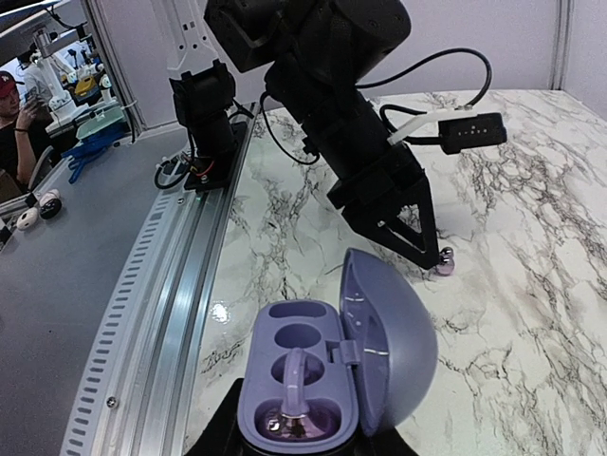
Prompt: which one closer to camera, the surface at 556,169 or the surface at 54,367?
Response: That's the surface at 54,367.

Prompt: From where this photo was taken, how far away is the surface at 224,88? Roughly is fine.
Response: About 17 inches.

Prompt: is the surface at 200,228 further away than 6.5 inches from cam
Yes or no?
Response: Yes

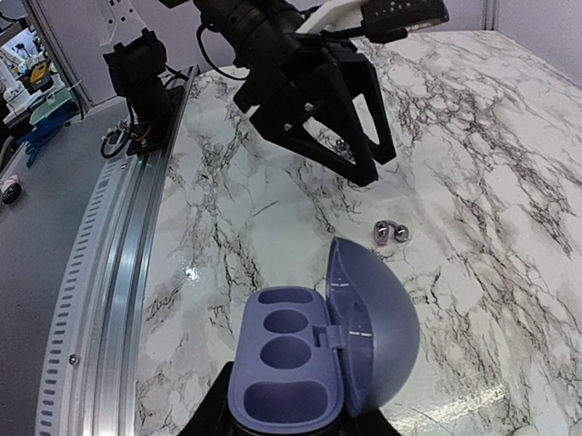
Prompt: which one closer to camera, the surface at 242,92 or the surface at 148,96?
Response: That's the surface at 242,92.

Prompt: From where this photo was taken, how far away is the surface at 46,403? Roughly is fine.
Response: About 8 inches.

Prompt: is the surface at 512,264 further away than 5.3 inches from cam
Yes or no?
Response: Yes

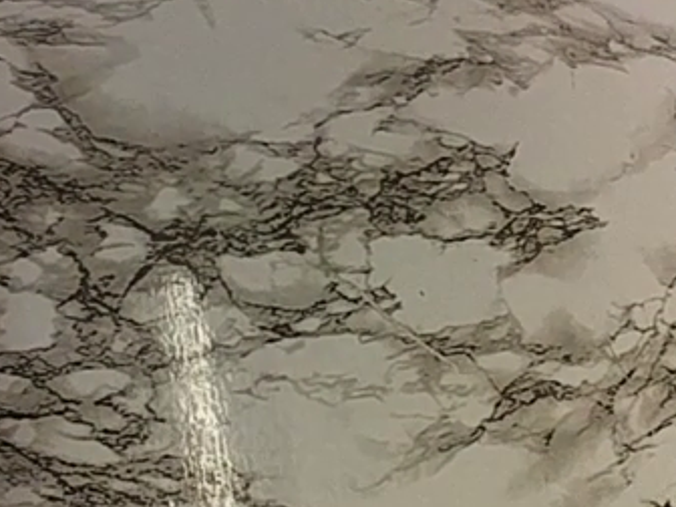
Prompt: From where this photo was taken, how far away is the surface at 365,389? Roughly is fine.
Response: About 9 inches.

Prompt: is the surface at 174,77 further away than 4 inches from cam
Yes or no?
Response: Yes

